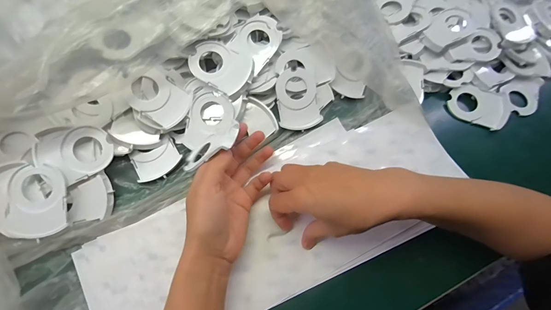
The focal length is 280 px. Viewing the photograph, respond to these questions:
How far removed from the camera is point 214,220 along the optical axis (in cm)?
25.5

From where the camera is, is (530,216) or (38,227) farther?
(38,227)

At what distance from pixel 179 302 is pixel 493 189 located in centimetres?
31.5

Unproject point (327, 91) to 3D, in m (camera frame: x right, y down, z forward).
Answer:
(0.071, -0.086, 0.381)

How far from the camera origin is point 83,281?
0.29m

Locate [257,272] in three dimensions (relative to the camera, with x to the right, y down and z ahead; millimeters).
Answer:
(-20, 129, 307)

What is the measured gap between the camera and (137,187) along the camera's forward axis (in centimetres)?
33.4

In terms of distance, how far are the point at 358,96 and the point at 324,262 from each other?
0.23 metres

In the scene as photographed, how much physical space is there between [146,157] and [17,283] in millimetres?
172

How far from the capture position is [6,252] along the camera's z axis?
28.5 cm

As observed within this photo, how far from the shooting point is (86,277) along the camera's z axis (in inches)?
11.53

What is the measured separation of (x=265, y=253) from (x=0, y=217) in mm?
288

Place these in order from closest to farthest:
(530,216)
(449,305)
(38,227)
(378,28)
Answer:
(530,216)
(38,227)
(378,28)
(449,305)

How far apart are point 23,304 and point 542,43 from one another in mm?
758

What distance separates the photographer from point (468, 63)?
0.41m

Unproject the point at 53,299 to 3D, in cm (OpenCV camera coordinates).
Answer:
(-22.8, 14.7, 28.6)

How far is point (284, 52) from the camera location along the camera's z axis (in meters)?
0.38

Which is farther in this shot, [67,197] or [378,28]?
[378,28]

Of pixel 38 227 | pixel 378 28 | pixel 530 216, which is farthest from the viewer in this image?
pixel 378 28

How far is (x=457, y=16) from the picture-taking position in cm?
40.8

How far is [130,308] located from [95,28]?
27.9 cm

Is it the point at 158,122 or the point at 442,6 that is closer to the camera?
the point at 158,122

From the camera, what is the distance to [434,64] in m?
0.40
